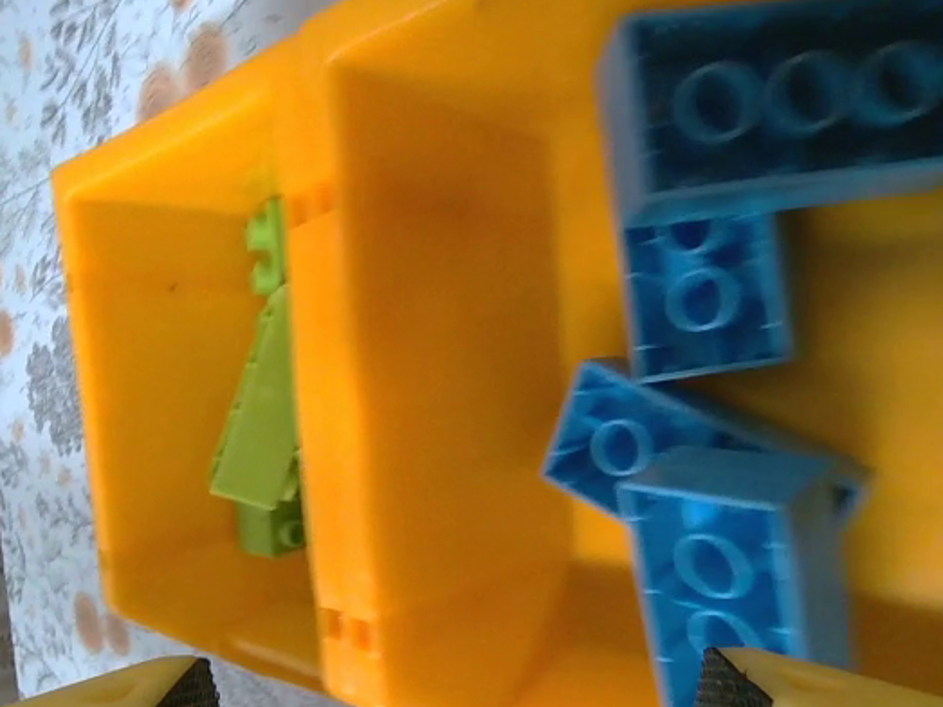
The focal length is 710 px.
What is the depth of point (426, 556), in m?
0.15
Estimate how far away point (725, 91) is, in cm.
11.9
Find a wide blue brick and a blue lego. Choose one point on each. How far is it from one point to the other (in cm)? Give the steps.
Wide blue brick: pixel (705, 294), depth ≈ 14.8 cm
Blue lego: pixel (738, 532), depth ≈ 11.9 cm
Difference in the image plane ≈ 4.6 cm
Depth difference = 14.8 - 11.9 = 2.9 cm
Distance = √(difference in the image plane² + depth difference²) = √(4.6² + 2.9²) = 5.4 cm
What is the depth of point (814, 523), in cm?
11.6
